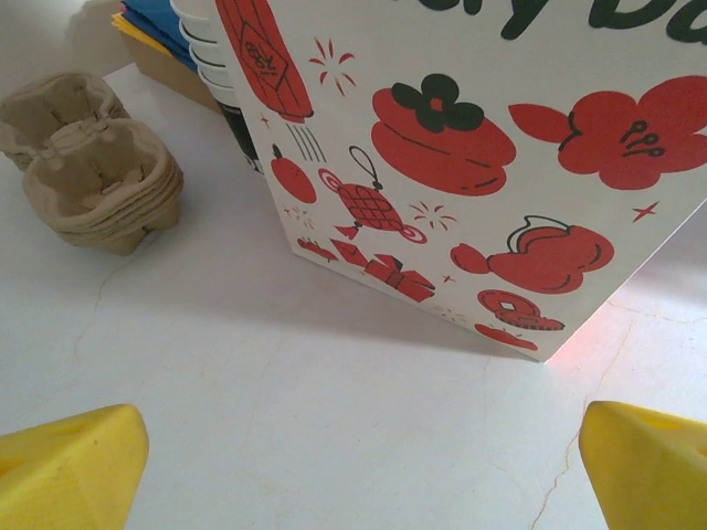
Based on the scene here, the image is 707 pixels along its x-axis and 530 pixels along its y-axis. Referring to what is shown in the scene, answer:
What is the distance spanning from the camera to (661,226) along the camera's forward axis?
15.5 cm

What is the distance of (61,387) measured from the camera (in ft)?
1.025

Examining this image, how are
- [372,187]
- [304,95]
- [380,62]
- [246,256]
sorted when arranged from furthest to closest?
[246,256]
[372,187]
[304,95]
[380,62]

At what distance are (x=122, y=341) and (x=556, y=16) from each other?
33.9cm

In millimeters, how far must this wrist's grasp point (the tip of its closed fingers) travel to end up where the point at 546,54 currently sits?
115

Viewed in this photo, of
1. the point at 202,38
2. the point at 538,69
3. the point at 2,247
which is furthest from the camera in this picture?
the point at 2,247

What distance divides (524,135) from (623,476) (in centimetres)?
11.2

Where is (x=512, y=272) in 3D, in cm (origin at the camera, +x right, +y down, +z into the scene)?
(8.2, 0.4, 22.5)

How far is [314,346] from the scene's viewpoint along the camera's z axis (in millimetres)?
315

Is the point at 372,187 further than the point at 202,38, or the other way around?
the point at 202,38

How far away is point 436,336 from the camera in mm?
312

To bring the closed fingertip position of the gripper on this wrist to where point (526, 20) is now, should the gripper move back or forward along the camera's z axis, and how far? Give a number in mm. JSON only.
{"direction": "forward", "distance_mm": 26}

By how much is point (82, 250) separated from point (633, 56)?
41.7cm

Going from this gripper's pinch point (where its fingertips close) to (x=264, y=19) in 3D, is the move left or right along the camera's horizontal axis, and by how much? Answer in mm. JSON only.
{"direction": "left", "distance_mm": 36}

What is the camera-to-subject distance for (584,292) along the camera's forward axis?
20.7 cm

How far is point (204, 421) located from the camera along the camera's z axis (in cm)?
29.1

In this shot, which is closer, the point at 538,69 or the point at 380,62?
the point at 538,69

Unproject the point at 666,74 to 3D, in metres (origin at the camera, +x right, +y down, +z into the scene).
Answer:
(0.083, -0.051, 0.114)

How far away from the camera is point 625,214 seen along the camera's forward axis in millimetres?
158

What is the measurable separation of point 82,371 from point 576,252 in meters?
0.336

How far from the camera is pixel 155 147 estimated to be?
347 millimetres

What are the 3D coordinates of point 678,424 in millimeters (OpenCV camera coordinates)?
(59, 29, 78)

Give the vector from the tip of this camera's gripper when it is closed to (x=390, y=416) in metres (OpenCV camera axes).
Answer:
(0.022, 0.065, 0.190)

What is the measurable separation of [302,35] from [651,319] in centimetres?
29.9

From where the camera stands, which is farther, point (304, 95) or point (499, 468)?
point (499, 468)

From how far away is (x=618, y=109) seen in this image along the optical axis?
128 mm

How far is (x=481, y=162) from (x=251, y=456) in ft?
0.740
